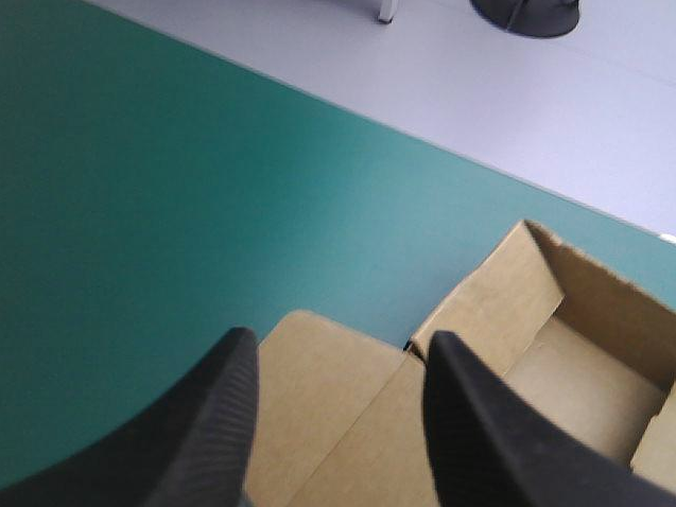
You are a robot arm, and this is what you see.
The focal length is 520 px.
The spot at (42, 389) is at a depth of 49.2 centimetres.
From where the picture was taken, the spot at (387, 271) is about 58.7 centimetres away.
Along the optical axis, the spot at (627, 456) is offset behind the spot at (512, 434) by 42.6 centimetres.
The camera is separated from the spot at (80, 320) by 52.8 centimetres.
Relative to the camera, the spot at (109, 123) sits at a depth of 66.1 centimetres.
